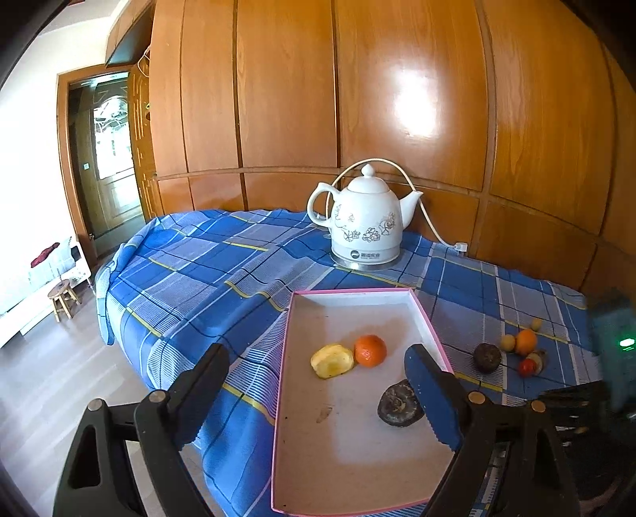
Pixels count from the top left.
Point <206, 90> is at a depth of 67 centimetres.
Checking point <491, 447> against point <335, 251>, the one with less depth is point <491, 447>.
As far as I can tell, point <232, 179> is 83 centimetres from the camera.
The range from the camera to point <159, 326> is 35 centimetres.
The camera sees point <411, 224> at a depth of 59 centimetres.
In the real scene, point <206, 90> and point <232, 179> are separated by 41 centimetres, point to point.
